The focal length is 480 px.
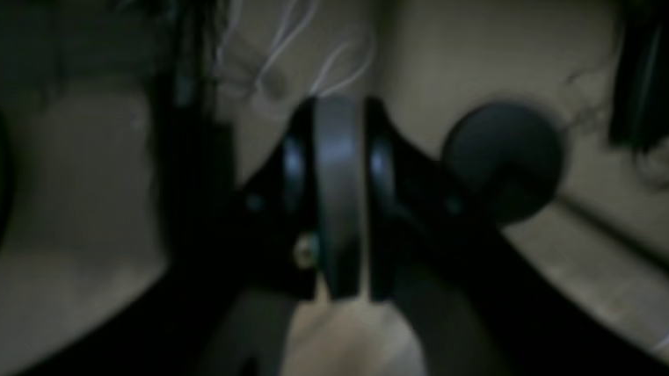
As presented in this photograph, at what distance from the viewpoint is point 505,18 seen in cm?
35.2

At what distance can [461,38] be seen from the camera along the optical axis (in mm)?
354

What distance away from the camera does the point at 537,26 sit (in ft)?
1.165

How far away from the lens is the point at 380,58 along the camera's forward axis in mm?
356

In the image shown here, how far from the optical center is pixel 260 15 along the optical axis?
34.5 cm
